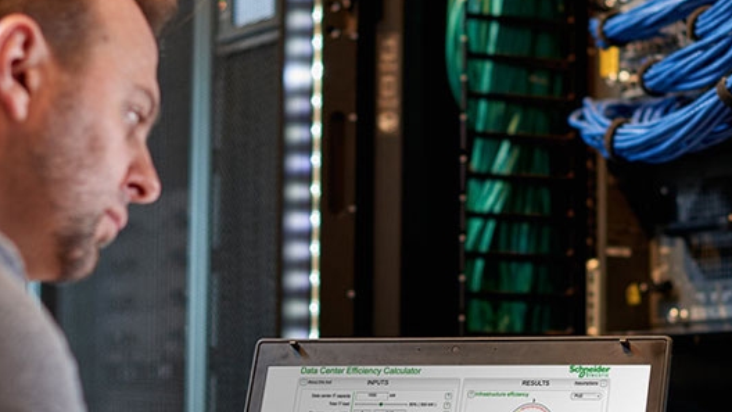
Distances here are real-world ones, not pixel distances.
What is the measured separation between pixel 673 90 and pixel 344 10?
0.44m

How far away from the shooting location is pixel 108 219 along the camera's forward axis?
978 millimetres

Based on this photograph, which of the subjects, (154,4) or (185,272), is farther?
(185,272)

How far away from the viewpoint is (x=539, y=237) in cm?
203

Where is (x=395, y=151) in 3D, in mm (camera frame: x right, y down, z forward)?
(39, -71, 1935)

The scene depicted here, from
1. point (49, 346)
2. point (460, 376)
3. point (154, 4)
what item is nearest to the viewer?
point (49, 346)

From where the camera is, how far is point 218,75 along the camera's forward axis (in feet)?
6.97

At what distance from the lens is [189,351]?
83.6 inches

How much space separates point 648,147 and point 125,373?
88cm

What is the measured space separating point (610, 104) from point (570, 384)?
0.76 m

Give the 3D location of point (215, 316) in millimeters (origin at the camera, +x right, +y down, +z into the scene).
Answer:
(-215, 158, 2098)

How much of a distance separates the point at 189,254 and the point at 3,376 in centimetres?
149

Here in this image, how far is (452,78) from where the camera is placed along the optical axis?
6.62ft

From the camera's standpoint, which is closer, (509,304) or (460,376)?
(460,376)

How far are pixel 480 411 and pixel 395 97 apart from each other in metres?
0.70

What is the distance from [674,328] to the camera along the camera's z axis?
1985 mm

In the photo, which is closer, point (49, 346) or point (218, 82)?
point (49, 346)

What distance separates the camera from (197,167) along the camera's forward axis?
2.15 metres

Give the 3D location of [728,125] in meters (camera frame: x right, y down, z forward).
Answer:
(0.44, -0.10, 1.81)

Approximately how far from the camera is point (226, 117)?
6.92ft

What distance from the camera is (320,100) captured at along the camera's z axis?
6.30 feet

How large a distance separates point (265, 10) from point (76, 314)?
67cm

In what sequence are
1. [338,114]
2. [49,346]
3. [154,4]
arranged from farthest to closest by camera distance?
[338,114]
[154,4]
[49,346]
